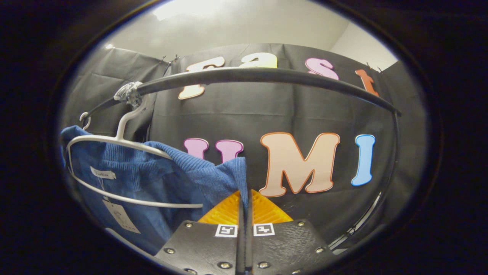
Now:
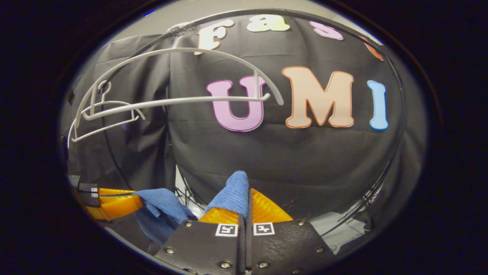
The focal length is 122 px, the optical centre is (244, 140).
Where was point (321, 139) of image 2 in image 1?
[296, 204]
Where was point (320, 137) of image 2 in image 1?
[295, 202]
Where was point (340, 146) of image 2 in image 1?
[315, 210]
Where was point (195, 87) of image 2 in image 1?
[174, 137]
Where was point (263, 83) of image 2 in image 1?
[240, 150]
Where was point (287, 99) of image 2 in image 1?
[263, 168]
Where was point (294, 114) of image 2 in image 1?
[268, 184]
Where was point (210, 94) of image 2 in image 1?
[186, 150]
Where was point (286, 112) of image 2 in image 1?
[260, 182]
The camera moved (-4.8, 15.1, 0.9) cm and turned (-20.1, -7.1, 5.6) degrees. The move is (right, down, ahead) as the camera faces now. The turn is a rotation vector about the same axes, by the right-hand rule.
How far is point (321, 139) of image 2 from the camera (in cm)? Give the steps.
Match in image 1: (296, 204)
Lens distortion: too large to triangulate
Estimated depth ~ 49.6 cm
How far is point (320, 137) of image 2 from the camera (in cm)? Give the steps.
Match in image 1: (295, 202)
Lens distortion: too large to triangulate
Estimated depth ~ 49.4 cm
